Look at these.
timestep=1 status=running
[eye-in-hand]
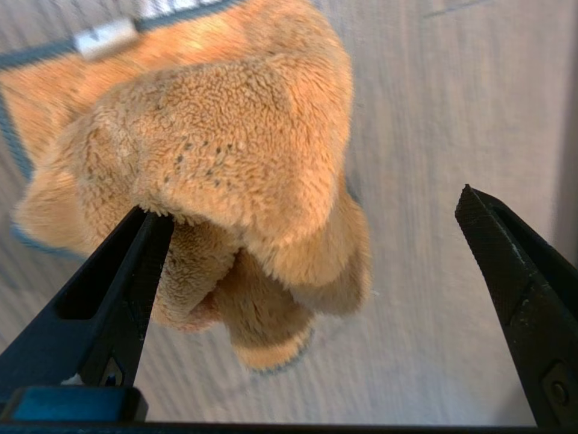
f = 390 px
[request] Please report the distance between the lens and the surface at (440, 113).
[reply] 0.215 m
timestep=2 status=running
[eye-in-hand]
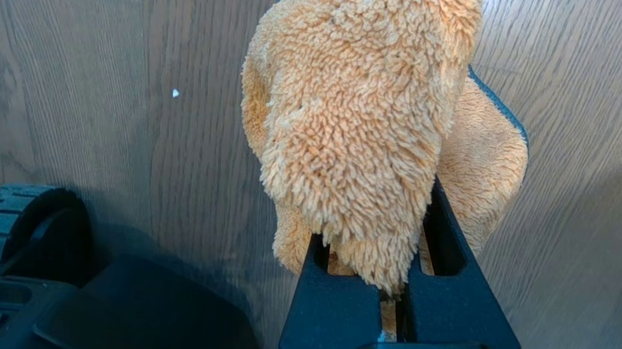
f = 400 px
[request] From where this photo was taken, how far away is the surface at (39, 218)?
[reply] 0.428 m
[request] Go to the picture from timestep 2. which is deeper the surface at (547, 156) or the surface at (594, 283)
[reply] the surface at (594, 283)
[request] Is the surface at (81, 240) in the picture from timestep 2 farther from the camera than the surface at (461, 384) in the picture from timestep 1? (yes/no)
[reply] yes
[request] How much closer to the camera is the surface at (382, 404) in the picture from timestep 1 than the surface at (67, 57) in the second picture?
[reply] 0.146 m
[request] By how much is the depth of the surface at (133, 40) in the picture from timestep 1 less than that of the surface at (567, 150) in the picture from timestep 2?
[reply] 0.266 m
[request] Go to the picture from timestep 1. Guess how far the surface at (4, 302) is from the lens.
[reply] 0.168 m
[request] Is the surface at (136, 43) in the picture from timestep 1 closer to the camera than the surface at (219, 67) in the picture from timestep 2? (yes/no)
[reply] yes
